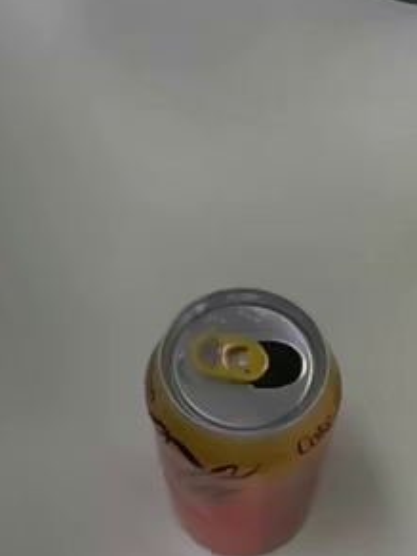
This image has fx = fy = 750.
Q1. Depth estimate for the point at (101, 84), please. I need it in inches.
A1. 20.3 inches

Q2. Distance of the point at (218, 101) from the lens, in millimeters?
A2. 506 millimeters

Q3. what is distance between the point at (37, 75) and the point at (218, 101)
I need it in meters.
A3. 0.126 meters

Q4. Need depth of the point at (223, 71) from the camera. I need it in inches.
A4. 20.7 inches

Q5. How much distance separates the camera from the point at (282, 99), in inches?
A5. 20.0 inches

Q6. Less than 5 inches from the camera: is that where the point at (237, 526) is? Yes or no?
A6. no

